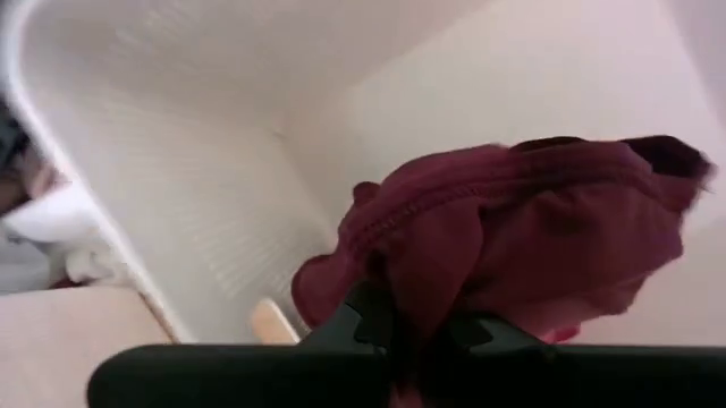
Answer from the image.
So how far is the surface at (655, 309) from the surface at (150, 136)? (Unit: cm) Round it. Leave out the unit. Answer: 35
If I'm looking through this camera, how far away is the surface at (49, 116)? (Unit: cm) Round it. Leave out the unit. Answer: 11
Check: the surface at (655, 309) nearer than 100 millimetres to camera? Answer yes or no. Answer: No.
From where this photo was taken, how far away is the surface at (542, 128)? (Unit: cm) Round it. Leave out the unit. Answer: 30
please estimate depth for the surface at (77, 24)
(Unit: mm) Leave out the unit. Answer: 105
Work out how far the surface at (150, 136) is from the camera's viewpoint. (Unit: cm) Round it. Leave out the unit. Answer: 15
